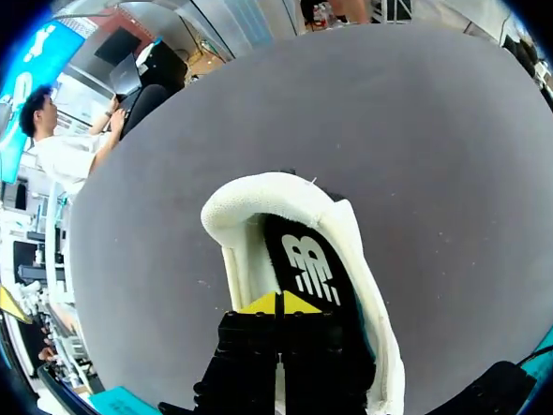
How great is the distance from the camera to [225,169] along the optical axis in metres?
0.226

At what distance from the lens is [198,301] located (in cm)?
20.4

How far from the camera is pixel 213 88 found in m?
0.271

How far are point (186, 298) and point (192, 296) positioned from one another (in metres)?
0.011

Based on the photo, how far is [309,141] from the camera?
0.199 metres

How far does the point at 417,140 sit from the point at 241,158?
0.648ft

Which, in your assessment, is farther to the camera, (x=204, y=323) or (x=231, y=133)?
(x=231, y=133)

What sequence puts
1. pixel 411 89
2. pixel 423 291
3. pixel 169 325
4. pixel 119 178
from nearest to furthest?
pixel 423 291
pixel 411 89
pixel 169 325
pixel 119 178

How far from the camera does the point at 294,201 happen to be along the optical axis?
84 mm

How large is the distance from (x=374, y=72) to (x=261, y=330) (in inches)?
11.37

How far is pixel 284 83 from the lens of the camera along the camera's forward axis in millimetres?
227

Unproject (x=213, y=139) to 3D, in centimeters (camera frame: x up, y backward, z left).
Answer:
(9.1, -24.3, 8.4)

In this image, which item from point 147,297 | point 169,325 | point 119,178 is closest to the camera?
point 169,325

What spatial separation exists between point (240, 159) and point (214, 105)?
118 millimetres

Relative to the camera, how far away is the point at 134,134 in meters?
0.335

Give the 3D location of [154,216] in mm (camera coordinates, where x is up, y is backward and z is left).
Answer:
(-12, -254, 181)

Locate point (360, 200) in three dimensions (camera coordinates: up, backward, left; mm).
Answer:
(7, -171, -77)

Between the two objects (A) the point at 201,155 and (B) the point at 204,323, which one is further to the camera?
(A) the point at 201,155

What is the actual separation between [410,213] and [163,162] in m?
0.331

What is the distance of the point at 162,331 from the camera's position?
21.5cm

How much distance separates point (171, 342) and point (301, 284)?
0.229 m

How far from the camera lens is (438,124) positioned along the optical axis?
0.507 ft

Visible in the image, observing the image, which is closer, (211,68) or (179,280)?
(179,280)
